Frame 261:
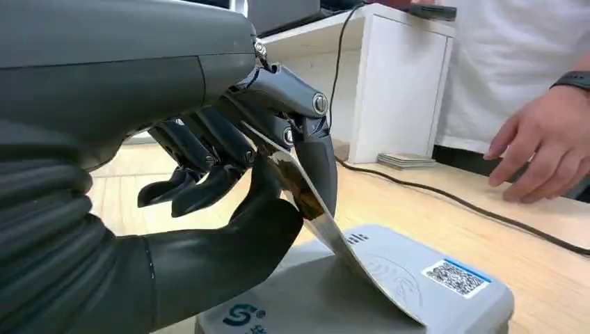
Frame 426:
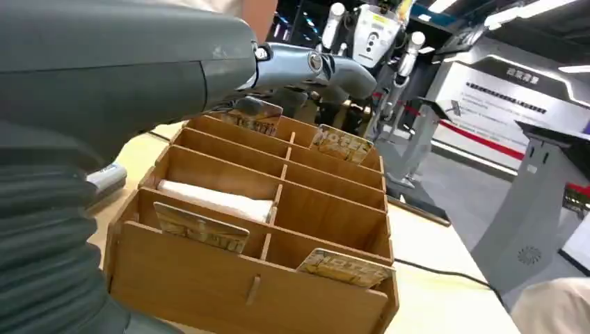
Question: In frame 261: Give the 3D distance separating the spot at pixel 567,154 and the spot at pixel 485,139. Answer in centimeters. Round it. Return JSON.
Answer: {"value_cm": 22}

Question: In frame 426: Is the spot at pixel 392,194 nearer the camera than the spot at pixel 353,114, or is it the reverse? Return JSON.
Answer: {"value": "spot at pixel 392,194"}

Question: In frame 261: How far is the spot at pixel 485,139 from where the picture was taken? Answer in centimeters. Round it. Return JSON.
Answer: {"value_cm": 54}

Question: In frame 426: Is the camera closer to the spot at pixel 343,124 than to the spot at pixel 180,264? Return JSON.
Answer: {"value": false}

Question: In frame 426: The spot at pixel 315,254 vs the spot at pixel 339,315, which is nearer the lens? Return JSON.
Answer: {"value": "spot at pixel 315,254"}

